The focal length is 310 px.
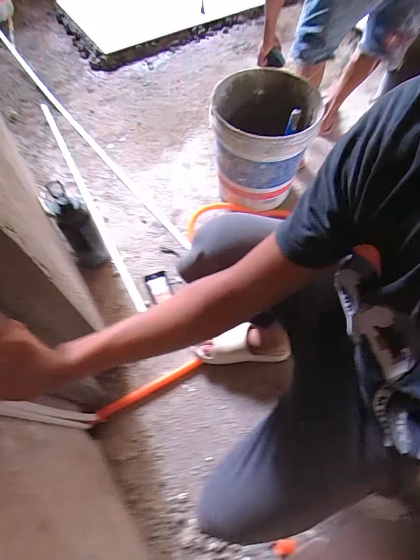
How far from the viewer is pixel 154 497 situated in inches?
26.64

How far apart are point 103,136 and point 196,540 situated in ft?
4.274

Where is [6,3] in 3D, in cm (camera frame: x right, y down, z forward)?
(-109.6, -149.4, 165.9)

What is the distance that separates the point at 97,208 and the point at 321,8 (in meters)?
0.811

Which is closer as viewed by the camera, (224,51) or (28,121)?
(28,121)

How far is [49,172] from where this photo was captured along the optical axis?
3.705 feet

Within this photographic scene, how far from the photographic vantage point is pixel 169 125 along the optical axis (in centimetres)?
125.4

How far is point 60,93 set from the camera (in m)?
1.360

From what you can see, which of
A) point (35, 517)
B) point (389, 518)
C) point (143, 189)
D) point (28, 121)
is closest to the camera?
point (35, 517)

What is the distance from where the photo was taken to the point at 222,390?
2.592 feet

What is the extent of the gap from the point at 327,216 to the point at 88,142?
1.173 metres

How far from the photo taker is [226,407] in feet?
2.540

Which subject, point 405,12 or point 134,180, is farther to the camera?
point 134,180

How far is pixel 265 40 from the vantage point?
1.075 metres

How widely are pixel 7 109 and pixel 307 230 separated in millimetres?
1469

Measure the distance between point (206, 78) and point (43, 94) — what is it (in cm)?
71.8

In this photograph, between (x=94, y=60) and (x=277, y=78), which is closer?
(x=277, y=78)

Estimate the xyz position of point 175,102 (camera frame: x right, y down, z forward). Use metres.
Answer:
(-0.147, -0.750, 1.301)

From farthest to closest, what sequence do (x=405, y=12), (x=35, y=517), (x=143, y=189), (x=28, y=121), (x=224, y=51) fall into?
(x=224, y=51) → (x=28, y=121) → (x=143, y=189) → (x=405, y=12) → (x=35, y=517)

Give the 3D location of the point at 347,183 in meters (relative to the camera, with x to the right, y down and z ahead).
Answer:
(0.121, -0.085, 0.271)

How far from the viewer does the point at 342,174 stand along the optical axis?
27.7cm

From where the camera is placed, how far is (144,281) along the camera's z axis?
922mm

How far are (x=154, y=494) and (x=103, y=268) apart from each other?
59.6 cm
